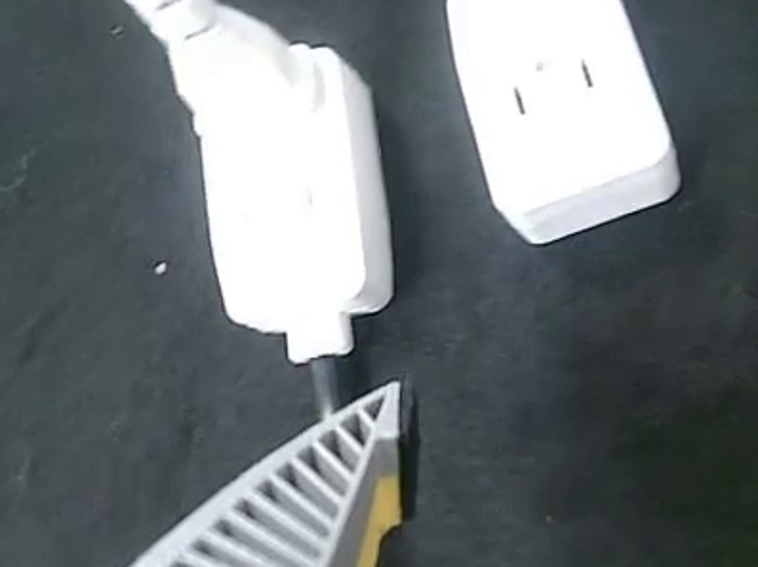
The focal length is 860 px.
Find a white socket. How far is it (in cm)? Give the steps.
Position in the image: (558, 107)
Endpoints: (467, 109), (639, 47)
Size in the image = sqrt((639 - 467)**2 + (109 - 47)**2) = 183 px
True size ~ 3.1 cm
Distance = focal length * true size / size in the image = 860 * 3.1 / 183 = 14.6 cm
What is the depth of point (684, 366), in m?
0.153
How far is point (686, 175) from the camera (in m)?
0.160
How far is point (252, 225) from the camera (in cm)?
15.9
